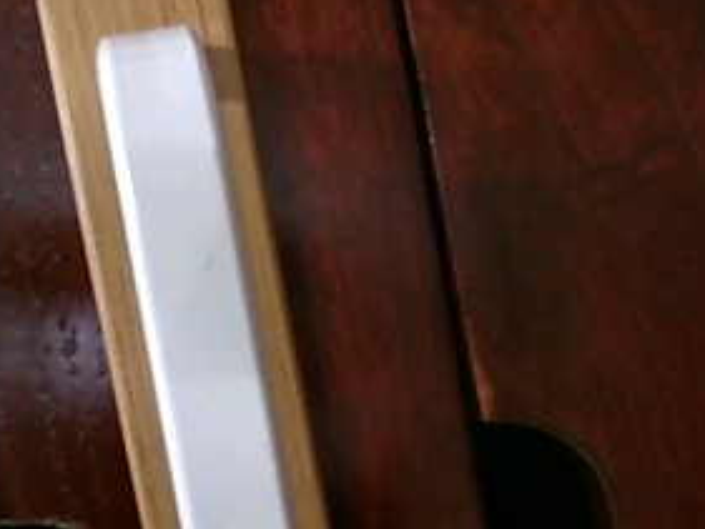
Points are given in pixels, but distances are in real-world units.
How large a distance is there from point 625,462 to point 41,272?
0.330ft

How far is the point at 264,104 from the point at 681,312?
77mm

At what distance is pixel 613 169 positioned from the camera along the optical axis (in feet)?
0.53

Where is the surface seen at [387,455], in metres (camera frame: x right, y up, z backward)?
(0.006, -0.031, -0.158)

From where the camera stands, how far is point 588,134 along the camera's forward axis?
0.531 feet

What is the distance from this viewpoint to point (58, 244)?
5.90 inches

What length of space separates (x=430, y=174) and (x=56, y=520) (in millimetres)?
81

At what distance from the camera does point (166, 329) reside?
0.13m

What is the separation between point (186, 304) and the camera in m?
0.13

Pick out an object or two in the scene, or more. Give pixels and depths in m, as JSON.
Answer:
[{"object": "handle", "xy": [224, 525], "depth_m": 0.129}]

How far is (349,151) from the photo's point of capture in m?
0.16

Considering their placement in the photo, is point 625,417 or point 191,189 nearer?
point 191,189

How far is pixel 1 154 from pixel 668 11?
4.33 inches

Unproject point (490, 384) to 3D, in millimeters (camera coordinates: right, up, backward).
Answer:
(22, -20, -161)

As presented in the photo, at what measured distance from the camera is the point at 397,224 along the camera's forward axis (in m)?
0.16

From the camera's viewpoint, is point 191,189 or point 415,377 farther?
point 415,377

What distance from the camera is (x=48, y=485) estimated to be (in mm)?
151

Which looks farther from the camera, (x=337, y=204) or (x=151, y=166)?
(x=337, y=204)
